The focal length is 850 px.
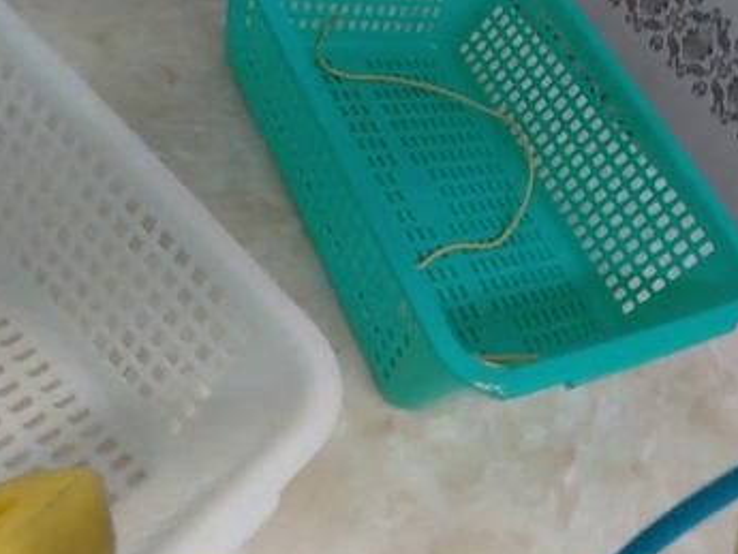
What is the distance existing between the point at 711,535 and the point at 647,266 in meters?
0.169

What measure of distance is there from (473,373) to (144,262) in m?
0.147

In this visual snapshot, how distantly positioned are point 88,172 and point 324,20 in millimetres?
281

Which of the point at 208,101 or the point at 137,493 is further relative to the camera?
the point at 208,101

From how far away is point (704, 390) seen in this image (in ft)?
1.895

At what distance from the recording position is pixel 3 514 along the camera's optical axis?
8.5 cm

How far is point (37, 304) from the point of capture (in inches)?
15.71

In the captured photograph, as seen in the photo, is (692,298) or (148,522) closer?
(148,522)

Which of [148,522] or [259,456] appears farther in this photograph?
[148,522]

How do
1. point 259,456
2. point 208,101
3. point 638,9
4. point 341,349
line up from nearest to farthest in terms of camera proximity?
point 259,456
point 341,349
point 208,101
point 638,9

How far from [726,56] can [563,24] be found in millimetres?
214

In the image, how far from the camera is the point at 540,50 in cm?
60.4

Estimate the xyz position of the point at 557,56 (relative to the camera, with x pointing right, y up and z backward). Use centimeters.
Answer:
(13.7, 16.0, -59.3)

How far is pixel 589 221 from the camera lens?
1.898ft

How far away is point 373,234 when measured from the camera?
0.386 meters

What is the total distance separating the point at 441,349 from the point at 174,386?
4.62 inches

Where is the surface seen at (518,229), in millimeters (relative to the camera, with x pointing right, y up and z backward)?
(105, 33, -583)

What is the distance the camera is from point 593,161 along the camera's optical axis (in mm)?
576

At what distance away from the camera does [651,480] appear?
0.511 m

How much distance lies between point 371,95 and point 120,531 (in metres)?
0.347

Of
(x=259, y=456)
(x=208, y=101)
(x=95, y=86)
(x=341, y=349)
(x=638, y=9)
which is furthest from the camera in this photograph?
(x=638, y=9)

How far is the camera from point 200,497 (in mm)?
310

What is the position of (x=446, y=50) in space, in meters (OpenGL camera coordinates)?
(0.062, 0.181, -0.657)
